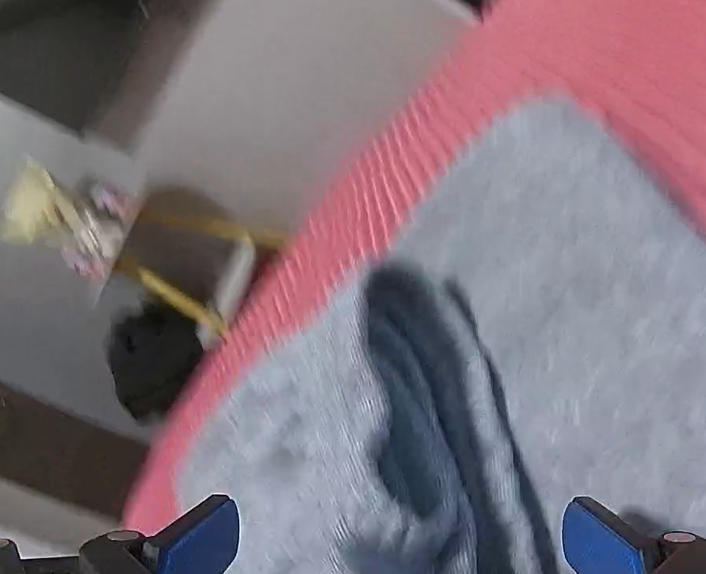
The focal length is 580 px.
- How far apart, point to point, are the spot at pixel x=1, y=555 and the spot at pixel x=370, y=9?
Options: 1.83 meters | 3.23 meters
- 1.83 meters
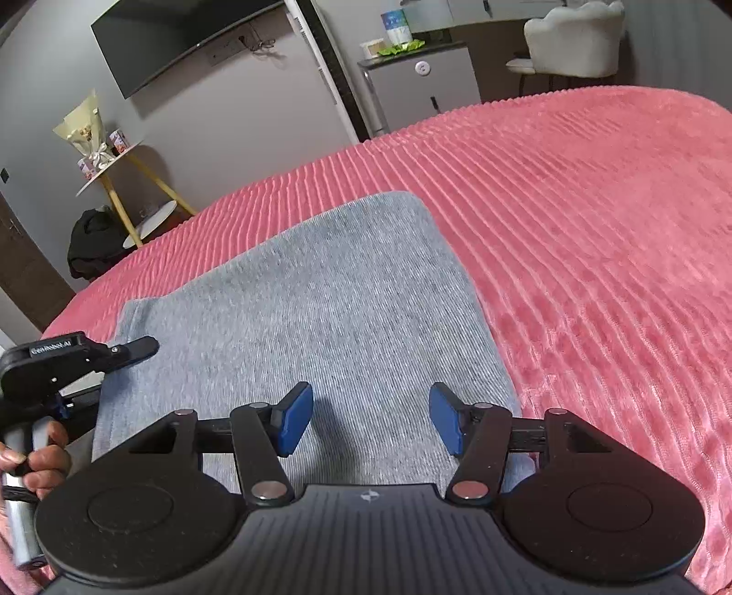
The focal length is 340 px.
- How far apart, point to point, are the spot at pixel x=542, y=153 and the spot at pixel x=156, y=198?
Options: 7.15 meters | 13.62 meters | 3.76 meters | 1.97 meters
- 1.97 meters
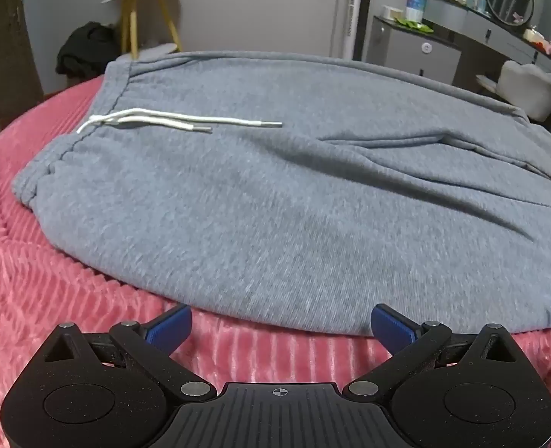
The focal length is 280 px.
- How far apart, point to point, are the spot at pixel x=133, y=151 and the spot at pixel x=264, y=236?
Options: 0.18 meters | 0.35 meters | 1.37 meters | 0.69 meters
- 0.18 meters
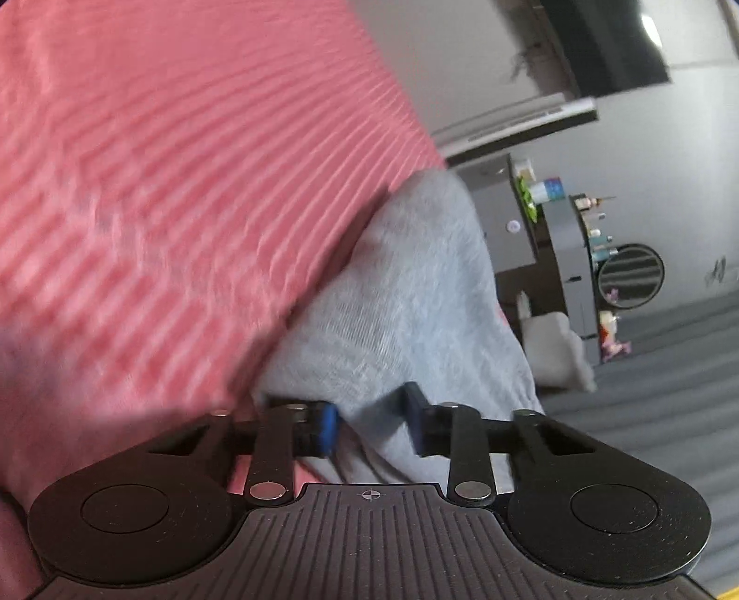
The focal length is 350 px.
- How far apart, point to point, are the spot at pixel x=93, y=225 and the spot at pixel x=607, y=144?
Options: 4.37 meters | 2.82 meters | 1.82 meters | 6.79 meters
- 1.82 meters
